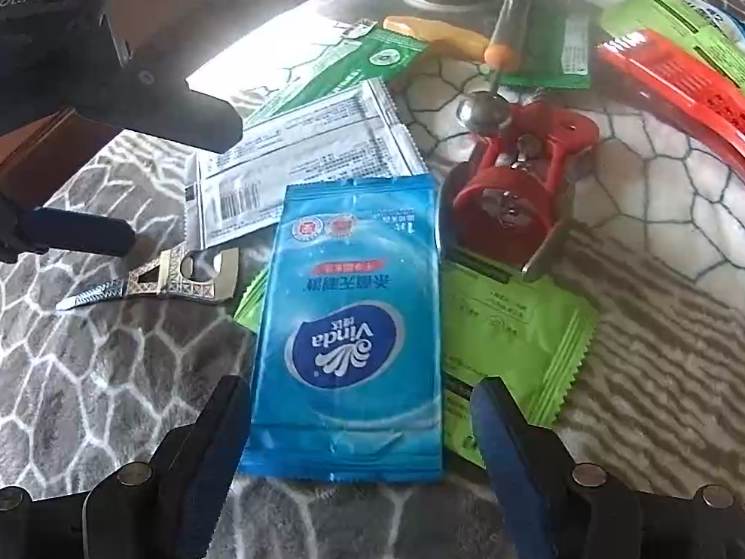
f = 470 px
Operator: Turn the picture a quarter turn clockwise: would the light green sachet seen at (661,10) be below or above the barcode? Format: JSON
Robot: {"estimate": "below"}
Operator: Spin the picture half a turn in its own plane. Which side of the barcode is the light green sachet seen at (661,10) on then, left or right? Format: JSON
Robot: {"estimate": "left"}
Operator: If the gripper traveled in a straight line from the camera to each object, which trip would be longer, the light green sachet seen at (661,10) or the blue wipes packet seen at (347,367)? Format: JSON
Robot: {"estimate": "the light green sachet"}
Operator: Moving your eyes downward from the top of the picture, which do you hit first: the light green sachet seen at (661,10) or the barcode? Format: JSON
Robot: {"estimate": "the light green sachet"}
